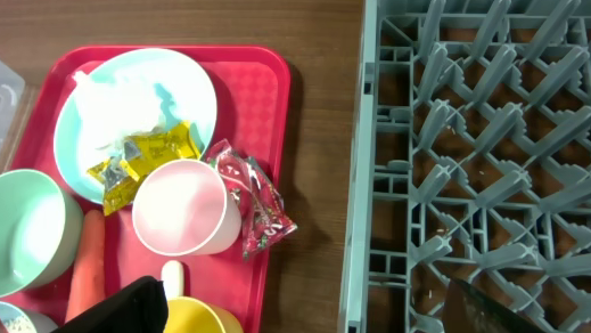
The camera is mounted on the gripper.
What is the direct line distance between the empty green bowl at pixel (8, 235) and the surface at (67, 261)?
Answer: About 0.082 m
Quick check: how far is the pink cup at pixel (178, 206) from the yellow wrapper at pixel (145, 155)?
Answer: About 0.056 m
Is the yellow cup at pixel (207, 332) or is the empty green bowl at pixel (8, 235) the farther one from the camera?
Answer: The empty green bowl
